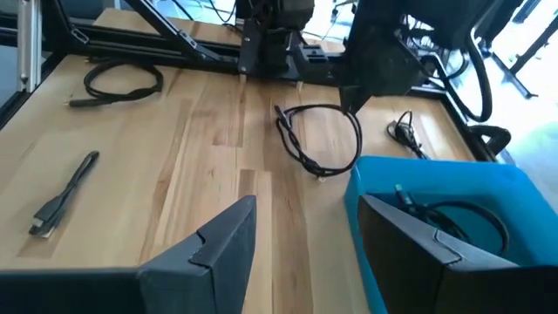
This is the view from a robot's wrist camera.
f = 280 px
Give me the range from the camera to the blue bin near column 453, row 188. Report lengths in mm. Format: JSON

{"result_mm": 426}

How far off is the spot at pixel column 410, row 249 from whoever took this picture? Report lengths in mm. Format: JSON

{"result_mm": 70}

